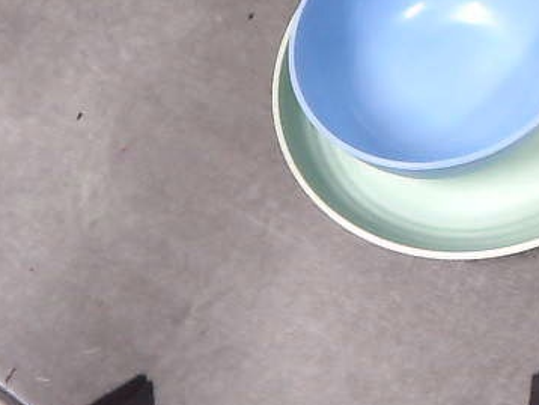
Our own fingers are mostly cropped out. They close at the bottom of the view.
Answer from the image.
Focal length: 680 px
<question>how far in front of the tool tip is the bowl at column 443, row 32, along the approach
No need to be exact.</question>
<answer>I'd say 29 cm.</answer>
<question>Gripper needs to face the bowl at column 443, row 32. What's the shift across and up/down? No need to be exact.</question>
<answer>6 cm right and 4 cm up, then it's aligned.</answer>
